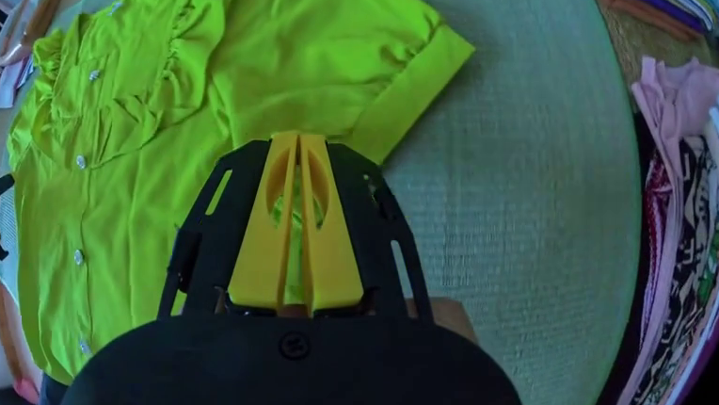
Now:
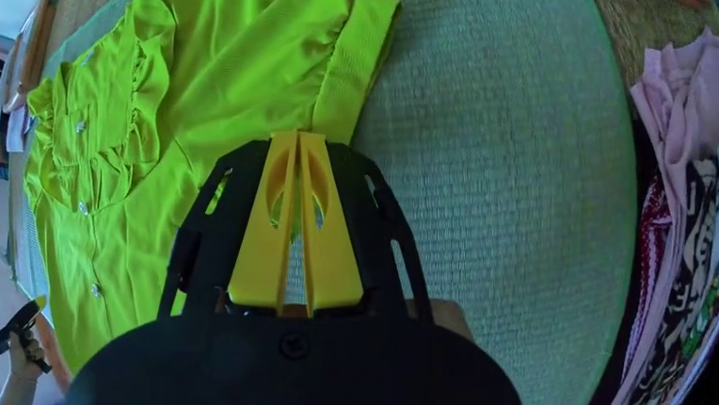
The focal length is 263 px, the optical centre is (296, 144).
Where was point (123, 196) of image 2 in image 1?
[140, 145]
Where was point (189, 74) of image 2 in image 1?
[248, 26]
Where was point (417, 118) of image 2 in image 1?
[473, 89]
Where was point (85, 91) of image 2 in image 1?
[105, 41]
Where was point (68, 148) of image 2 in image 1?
[71, 99]
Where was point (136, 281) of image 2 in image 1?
[138, 245]
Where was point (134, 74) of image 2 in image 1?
[175, 23]
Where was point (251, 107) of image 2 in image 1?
[318, 62]
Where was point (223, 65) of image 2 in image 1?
[289, 22]
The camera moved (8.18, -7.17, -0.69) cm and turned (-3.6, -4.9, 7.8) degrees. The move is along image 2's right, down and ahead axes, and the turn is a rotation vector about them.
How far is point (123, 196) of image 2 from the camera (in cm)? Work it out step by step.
Same point in image 1: (140, 145)
Lens distortion: too large to triangulate
Depth by eye ≈ 36.5 cm
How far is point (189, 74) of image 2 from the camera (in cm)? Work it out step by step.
Same point in image 1: (248, 26)
Lens distortion: too large to triangulate
Depth by eye ≈ 31.6 cm
